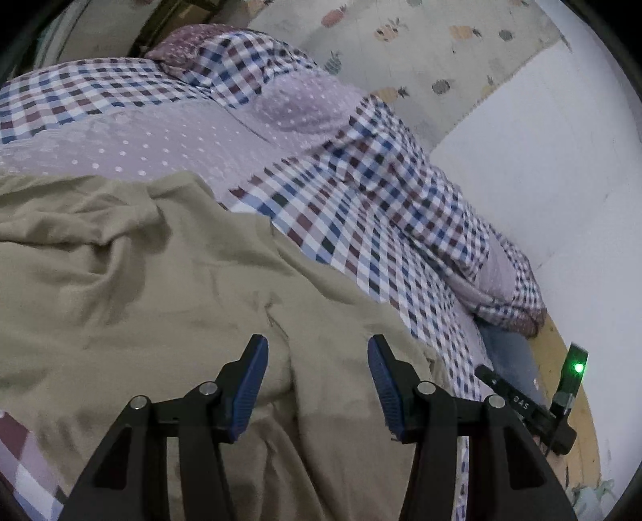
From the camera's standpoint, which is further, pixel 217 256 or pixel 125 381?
pixel 217 256

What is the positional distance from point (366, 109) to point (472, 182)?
0.780 metres

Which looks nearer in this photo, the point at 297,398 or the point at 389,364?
the point at 389,364

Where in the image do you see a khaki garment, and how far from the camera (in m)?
(161, 288), 0.157 m

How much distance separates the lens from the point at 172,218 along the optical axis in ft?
0.644

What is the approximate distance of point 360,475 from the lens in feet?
0.531

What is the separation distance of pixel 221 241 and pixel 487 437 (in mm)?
237

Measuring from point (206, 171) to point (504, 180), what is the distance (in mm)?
1334

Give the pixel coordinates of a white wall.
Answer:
(541,140)

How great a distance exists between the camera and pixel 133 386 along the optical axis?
98 mm

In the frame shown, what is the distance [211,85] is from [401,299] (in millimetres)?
661

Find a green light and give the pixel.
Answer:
(578,368)

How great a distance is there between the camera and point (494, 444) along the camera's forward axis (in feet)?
0.148

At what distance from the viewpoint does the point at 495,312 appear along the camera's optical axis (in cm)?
80.4

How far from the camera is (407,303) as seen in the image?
1.435 ft

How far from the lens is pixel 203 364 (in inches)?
5.66

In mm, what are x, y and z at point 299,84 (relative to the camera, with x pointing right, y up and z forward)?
(-43, 492, 482)

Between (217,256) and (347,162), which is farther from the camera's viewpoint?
(347,162)

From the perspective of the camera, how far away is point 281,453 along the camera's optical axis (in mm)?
130

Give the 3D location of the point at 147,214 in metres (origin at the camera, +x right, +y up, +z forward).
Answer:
(-0.133, 0.051, 0.156)
